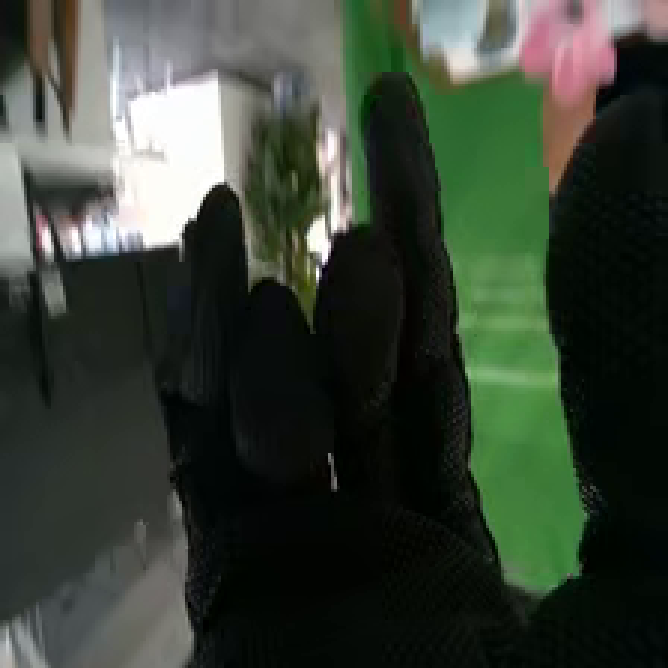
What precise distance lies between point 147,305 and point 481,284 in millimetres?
1191

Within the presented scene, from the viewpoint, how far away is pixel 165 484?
0.830 meters

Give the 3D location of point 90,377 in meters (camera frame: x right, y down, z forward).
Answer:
(-0.485, 0.050, 0.658)

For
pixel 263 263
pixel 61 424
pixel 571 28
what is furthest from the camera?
pixel 263 263

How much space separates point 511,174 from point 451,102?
0.282 metres

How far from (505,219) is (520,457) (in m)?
0.555

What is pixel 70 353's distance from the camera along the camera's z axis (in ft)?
2.041

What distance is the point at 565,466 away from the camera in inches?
51.93

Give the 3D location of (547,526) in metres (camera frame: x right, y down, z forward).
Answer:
(0.855, 0.446, 1.360)

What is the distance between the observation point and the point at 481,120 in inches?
52.02

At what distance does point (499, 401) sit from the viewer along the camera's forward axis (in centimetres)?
139.6

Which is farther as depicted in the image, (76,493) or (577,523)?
(577,523)

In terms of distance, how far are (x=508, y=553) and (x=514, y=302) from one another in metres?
0.609

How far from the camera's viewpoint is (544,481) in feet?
4.446

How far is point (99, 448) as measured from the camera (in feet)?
2.259

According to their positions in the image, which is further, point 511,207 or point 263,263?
point 263,263

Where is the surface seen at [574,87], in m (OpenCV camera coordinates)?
(0.208, -0.121, 0.293)

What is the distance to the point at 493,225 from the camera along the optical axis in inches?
52.55

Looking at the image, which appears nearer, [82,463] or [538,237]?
[82,463]

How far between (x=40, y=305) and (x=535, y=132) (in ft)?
4.872

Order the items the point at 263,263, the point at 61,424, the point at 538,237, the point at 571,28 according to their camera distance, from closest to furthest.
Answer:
the point at 571,28 < the point at 61,424 < the point at 538,237 < the point at 263,263

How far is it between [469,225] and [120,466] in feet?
4.135

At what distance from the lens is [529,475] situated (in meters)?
1.376
